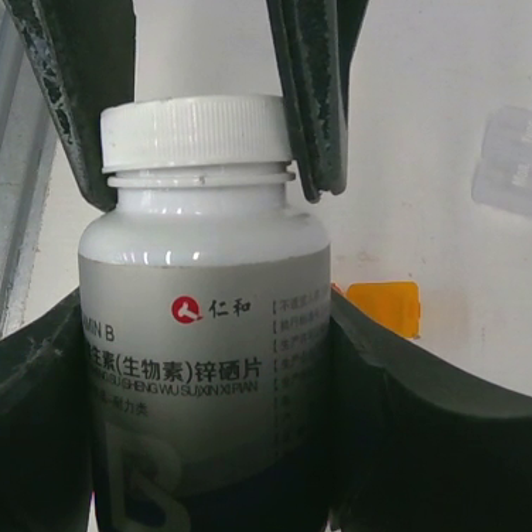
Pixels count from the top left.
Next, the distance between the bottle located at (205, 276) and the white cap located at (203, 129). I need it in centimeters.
2.5cm
